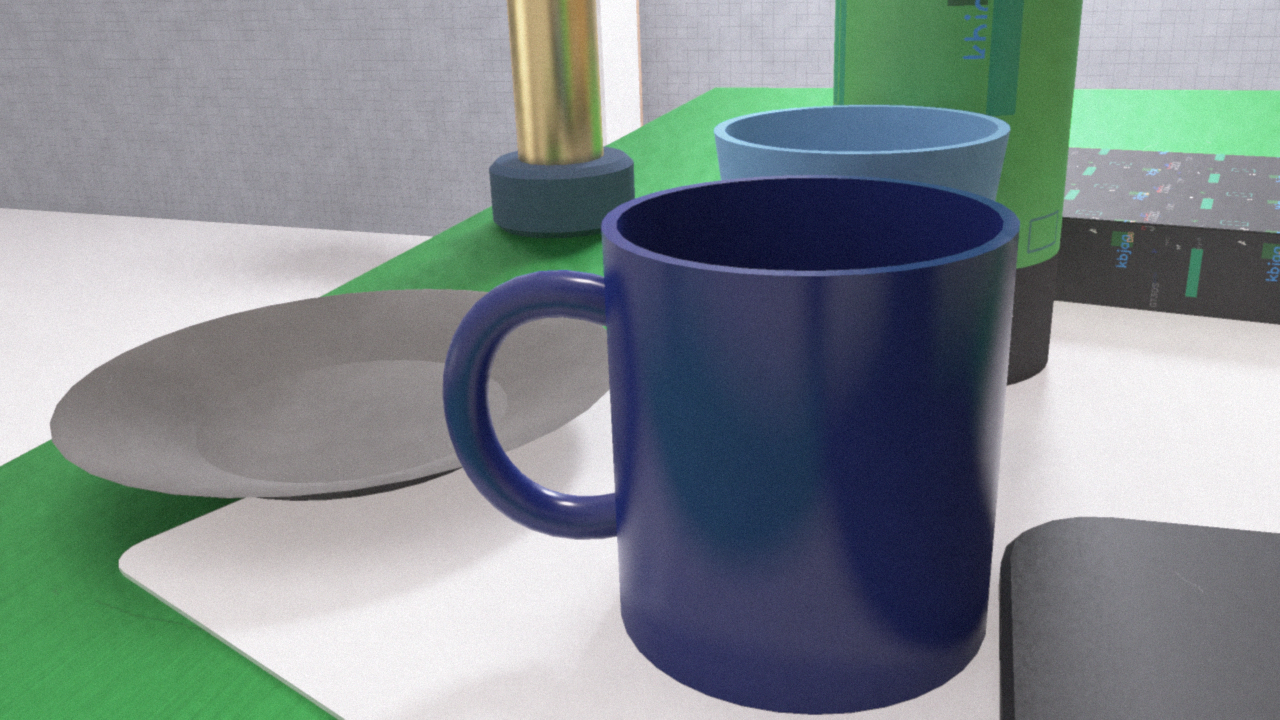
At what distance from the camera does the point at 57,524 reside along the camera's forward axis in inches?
12.25

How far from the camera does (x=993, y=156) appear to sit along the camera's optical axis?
0.953 ft

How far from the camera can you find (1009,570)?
9.87 inches

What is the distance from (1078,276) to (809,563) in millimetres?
283

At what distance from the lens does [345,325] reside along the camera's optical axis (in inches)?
16.49

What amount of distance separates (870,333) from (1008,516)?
0.12 m

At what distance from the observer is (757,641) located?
219 mm

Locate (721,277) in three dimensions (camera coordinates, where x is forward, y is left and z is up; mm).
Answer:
(196, -14, 14)

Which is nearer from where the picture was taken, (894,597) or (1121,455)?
(894,597)

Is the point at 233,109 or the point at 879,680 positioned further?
the point at 233,109

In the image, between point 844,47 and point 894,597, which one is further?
point 844,47

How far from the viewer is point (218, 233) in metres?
3.63

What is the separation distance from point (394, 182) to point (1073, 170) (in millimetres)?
3132

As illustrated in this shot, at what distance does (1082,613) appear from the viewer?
234mm

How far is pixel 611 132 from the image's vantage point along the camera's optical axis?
2612mm

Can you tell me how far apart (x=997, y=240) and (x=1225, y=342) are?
9.56 inches

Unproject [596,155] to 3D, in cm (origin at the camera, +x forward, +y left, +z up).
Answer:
(58.9, 2.2, 10.6)
